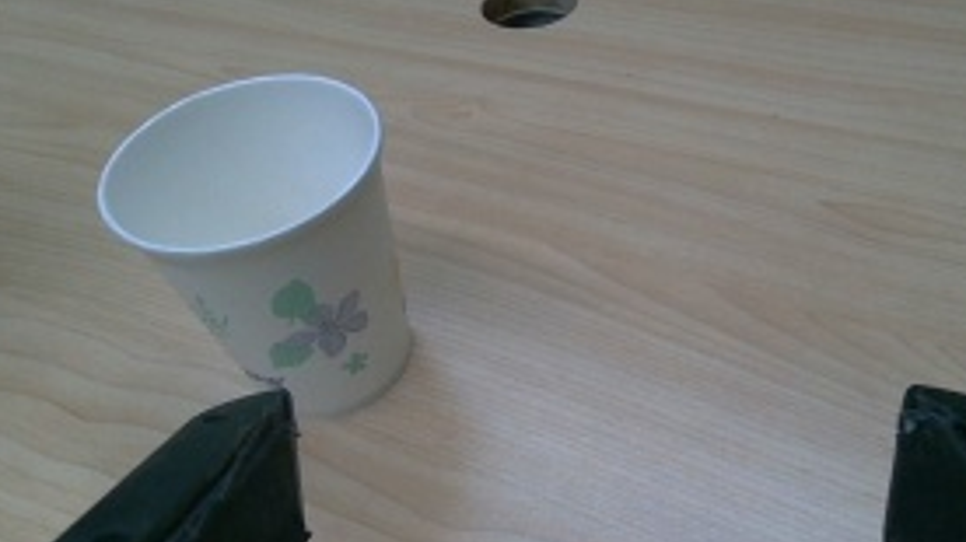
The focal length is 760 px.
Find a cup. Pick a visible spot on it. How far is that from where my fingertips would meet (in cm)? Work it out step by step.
Where the fingertips would meet: at (587, 414), depth ≈ 11.2 cm
Cup: at (243, 180), depth ≈ 22.5 cm
Forward = object depth − fingertip depth = 22.5 − 11.2 = 11.3 cm
Right of the fingertips ≈ -9.3 cm
Down from the fingertips ≈ -6.3 cm
Straight-line distance = √(forward² + right² + down²) = √(11.3² + (-9.3)² + (-6.3)²) = 15.9 cm
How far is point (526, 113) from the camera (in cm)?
33.1
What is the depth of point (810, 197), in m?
0.281
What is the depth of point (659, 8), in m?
0.376
